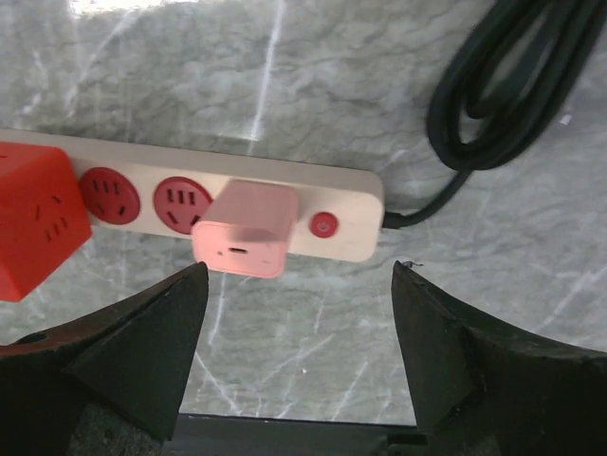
**Would the red cube adapter at column 45, row 223 have to move leftward in the image to sit directly above or below the beige power strip at column 346, row 194?**
no

**A gripper heading camera-right to come level with the red cube adapter at column 45, row 223 halts here. Which error is this, stopped short or overshot?**
overshot

**Reading across the image the way English is read, which one comes earlier, the small pink plug at column 241, row 237 or the beige power strip at column 346, row 194?**
the small pink plug

